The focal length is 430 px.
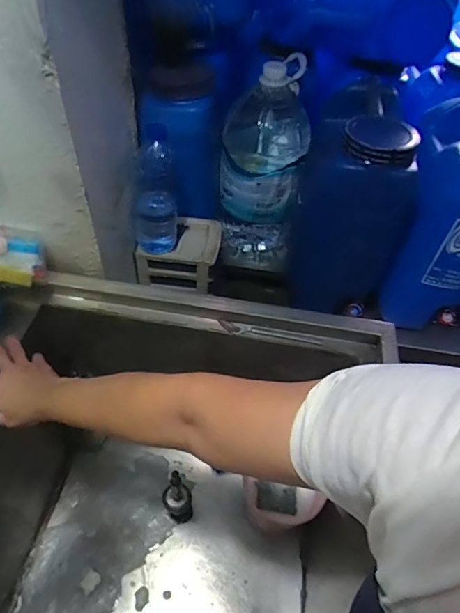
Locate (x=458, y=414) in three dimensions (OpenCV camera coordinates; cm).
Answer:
(12.0, 5.7, 22.4)

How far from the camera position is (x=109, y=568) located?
2.541 feet

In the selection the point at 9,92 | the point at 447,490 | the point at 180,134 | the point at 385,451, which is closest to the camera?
the point at 447,490

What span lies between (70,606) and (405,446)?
2.522ft

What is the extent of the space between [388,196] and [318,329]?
282 millimetres

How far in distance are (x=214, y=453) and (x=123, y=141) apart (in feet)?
1.87

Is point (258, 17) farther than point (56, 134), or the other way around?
point (258, 17)

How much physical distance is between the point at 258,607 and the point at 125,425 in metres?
0.56

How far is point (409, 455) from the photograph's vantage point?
22.7cm

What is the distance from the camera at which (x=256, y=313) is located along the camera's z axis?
0.67 m

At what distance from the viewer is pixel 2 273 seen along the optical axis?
61.9 cm

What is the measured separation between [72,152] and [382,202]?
0.53 m

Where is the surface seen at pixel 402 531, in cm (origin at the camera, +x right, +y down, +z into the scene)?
(9.5, 12.4, 23.5)

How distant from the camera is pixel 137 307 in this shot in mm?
691

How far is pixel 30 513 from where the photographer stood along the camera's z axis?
818 mm

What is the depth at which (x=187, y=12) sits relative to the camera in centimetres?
76.0

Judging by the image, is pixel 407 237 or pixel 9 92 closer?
pixel 9 92

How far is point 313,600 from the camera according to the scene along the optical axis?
0.77 meters

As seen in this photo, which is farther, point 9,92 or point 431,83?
point 431,83

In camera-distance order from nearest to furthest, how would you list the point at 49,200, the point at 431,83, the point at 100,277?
the point at 49,200, the point at 100,277, the point at 431,83

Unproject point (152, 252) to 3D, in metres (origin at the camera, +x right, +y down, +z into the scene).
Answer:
(-0.157, -0.109, 0.861)

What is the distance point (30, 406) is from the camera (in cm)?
50.1

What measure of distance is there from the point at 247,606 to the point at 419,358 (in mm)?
603
